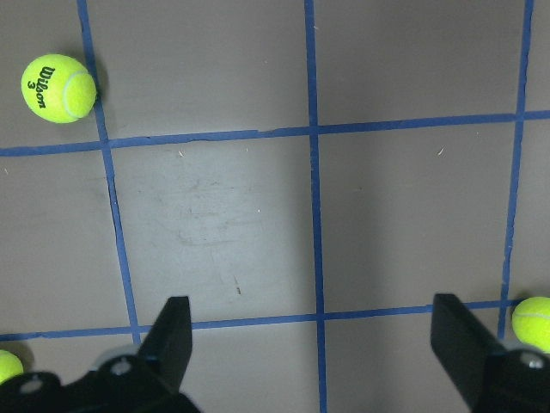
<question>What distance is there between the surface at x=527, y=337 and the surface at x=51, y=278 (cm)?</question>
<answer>58.6</answer>
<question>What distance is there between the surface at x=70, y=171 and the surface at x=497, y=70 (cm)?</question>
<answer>49.7</answer>
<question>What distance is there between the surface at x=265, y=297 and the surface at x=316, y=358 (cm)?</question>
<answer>11.2</answer>
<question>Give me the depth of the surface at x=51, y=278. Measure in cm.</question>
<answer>49.3</answer>
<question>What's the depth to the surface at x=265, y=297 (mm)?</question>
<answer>509</answer>
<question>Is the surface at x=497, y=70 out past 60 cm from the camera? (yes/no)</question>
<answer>no</answer>
